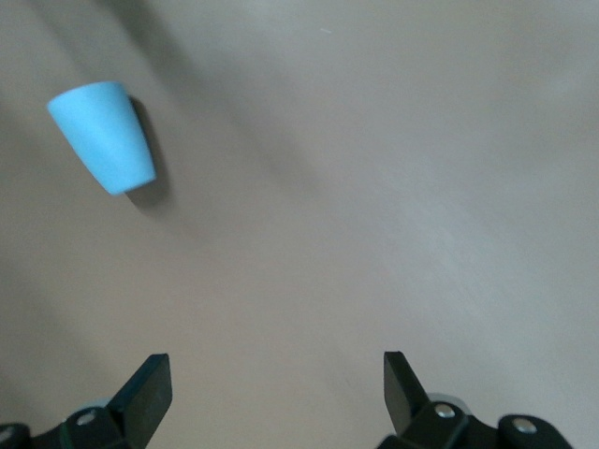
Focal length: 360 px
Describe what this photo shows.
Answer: A light blue, cup-shaped object lies on a plain greyish surface towards the upper left, casting a shadow to its right. Two black gripper fingers with metal screws reach in from the bottom edge. The rest of the surface is empty.
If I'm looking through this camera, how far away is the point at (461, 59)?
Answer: 376 mm or so.
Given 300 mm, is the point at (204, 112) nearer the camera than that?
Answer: No
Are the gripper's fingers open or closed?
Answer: Open
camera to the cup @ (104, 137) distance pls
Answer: Depth: 383 mm.
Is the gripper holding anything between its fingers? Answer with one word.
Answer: No
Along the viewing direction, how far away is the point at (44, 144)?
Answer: Maybe 452 mm.
